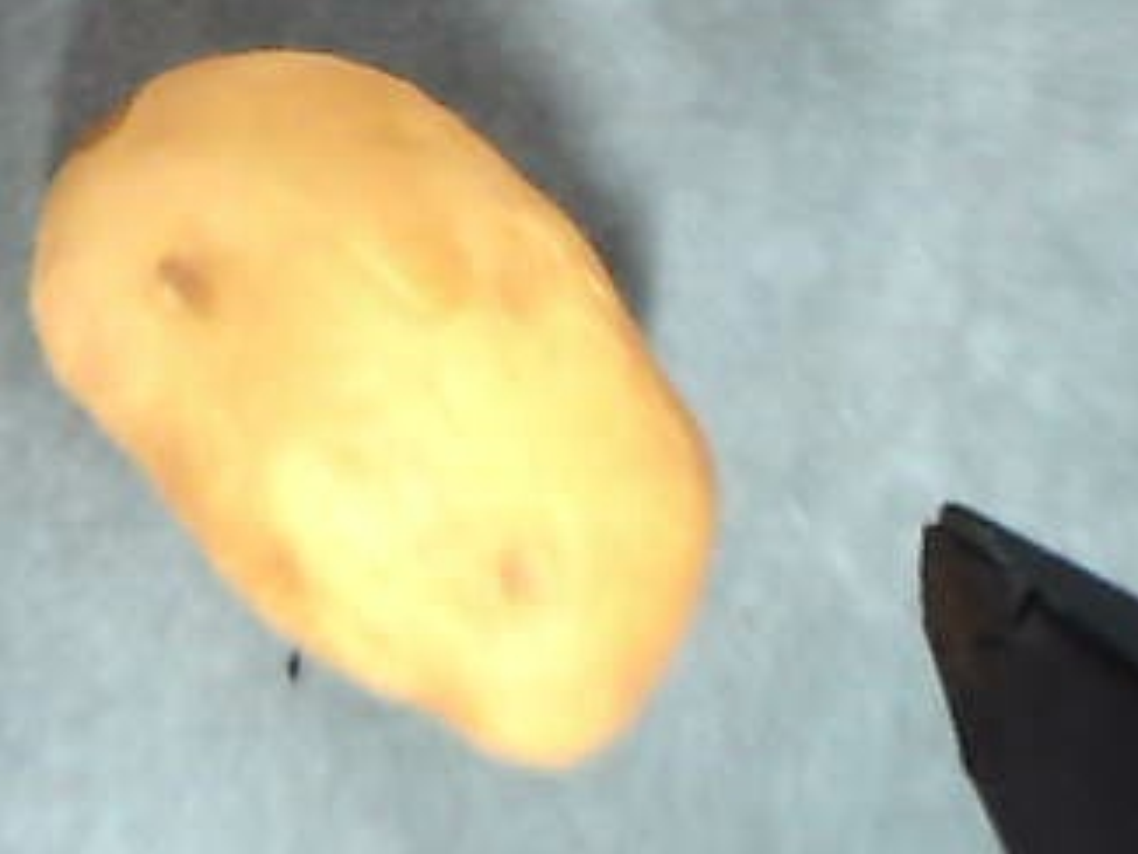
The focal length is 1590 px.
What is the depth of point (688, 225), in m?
0.230
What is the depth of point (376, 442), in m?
0.165
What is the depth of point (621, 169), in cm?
22.6
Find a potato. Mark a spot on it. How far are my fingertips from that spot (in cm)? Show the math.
Where the fingertips would meet: pixel (414, 565), depth ≈ 13.3 cm
Potato: pixel (376, 372), depth ≈ 16.5 cm
Forward = object depth - fingertip depth = 16.5 - 13.3 = 3.2 cm
Right of the fingertips ≈ -0.4 cm
Down from the fingertips ≈ -1.4 cm
Straight-line distance = √(forward² + right² + down²) = √(3.2² + (-0.4)² + (-1.4)²) = 3.5 cm
